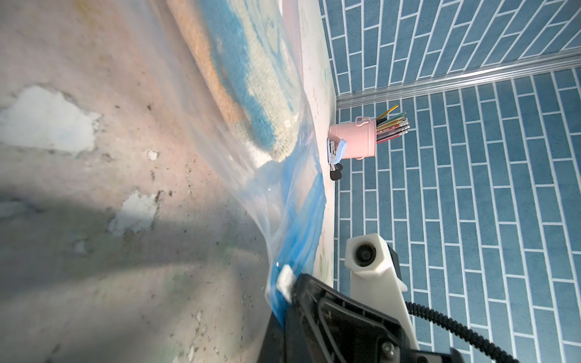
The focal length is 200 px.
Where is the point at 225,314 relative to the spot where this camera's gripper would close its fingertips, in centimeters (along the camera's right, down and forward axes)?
(-3.7, 2.1, 3.5)

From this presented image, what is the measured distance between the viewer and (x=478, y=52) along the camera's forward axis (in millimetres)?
556

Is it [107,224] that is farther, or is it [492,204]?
[492,204]

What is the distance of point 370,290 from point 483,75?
0.791 m

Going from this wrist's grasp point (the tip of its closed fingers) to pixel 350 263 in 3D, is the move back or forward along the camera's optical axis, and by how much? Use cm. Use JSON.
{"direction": "forward", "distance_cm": 7.8}

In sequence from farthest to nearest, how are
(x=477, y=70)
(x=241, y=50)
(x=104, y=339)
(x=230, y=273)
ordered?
1. (x=477, y=70)
2. (x=230, y=273)
3. (x=241, y=50)
4. (x=104, y=339)

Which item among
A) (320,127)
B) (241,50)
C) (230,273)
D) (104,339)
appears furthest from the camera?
(320,127)

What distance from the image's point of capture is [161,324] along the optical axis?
8.9 centimetres

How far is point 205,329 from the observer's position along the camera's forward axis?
11.4 centimetres

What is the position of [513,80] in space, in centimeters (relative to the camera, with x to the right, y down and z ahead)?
(66.1, -31.0, 58.9)

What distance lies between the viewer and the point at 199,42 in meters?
0.089

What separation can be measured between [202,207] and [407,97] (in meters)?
0.807

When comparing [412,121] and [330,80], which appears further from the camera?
[412,121]

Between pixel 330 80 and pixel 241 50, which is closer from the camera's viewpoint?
pixel 241 50

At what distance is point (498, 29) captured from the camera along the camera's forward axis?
49.2cm

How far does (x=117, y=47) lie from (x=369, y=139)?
20.12 inches

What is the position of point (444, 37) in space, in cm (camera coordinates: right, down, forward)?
(40.9, -37.6, 52.0)

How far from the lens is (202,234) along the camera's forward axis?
11.1 centimetres

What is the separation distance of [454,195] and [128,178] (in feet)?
2.464

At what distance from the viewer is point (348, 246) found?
181 millimetres

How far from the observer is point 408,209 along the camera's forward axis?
2.041 ft

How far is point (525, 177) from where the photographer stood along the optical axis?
1.757 ft

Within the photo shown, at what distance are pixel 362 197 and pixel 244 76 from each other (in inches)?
25.51

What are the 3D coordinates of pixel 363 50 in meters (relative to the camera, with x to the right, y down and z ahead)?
(0.225, -0.381, 0.574)

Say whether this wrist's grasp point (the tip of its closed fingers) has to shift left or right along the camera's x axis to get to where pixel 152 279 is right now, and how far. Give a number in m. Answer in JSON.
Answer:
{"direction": "left", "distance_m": 0.055}

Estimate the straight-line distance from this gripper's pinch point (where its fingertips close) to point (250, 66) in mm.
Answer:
111

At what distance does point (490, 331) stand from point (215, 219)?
0.733 m
